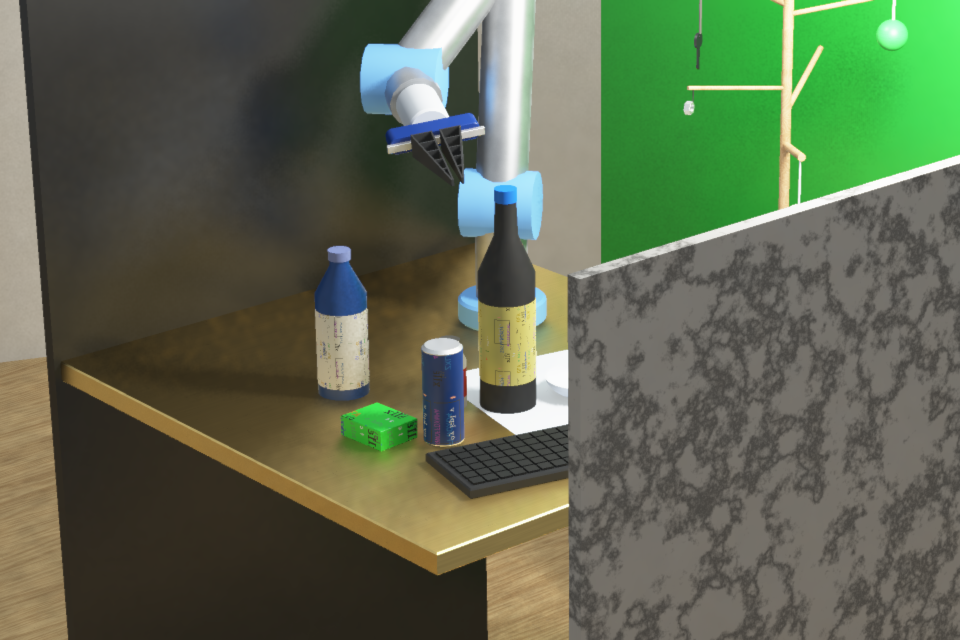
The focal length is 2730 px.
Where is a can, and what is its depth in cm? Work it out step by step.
Position in the image: (442, 392)
Edge pixels: (441, 338), (444, 447)
Size in pixels = √((444 - 441)² + (447 - 338)²) = 109 px
Real size ≈ 14.1 cm
Depth = focal length × real size / size in pixels = 2730 × 14.1 / 109 = 353.1 cm
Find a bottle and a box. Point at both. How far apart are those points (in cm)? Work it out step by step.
Bottle: pixel (507, 315), depth ≈ 355.6 cm
Box: pixel (379, 426), depth ≈ 350.2 cm
Gap across the image ≈ 21.8 cm
Depth gap = 355.6 - 350.2 = 5.4 cm
Total distance = √(gap across the image² + depth gap²) = √(21.8² + 5.4²) = 22.5 cm
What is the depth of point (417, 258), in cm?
419.3
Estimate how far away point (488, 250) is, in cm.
355.8
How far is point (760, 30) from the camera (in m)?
4.067
